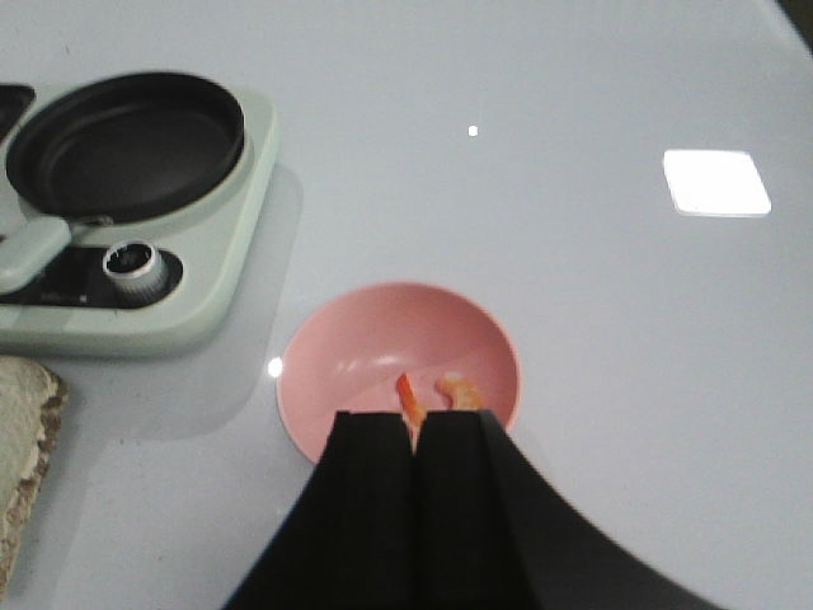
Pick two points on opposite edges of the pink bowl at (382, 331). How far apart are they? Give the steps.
Physical size ≈ 13.3 cm
Edge pixels: (277, 385), (510, 344)
Apparent size = √((510 − 277)² + (385 − 344)²) = 237 px
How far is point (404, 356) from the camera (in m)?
0.402
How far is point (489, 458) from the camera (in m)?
0.104
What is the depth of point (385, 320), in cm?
39.4
